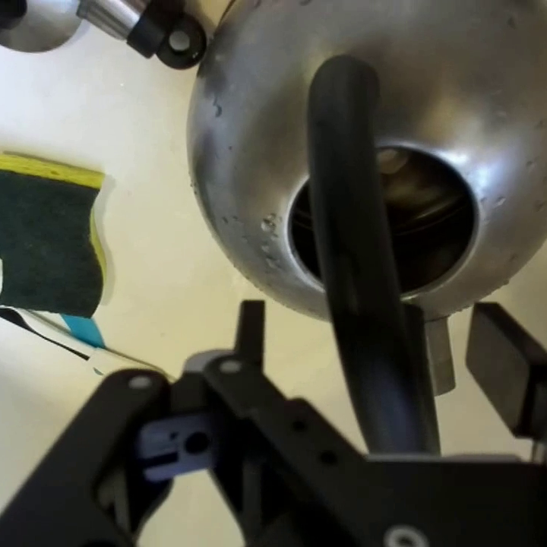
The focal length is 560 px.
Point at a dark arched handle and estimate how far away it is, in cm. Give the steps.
Pixel: (383, 355)
Endpoints: (320, 266), (393, 253)
Apparent size = √((393 - 320)² + (266 - 253)²) = 74 px
Physical size ≈ 1.8 cm
Distance from the camera = focal length × physical size / apparent size = 560 × 1.8 / 74 = 13.6 cm
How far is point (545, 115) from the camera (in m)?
0.212
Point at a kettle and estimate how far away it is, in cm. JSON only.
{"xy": [470, 61], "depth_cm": 20.0}
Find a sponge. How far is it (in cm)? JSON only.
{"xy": [38, 194], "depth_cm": 35.3}
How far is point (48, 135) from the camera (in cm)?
35.3
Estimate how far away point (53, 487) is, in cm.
8.6
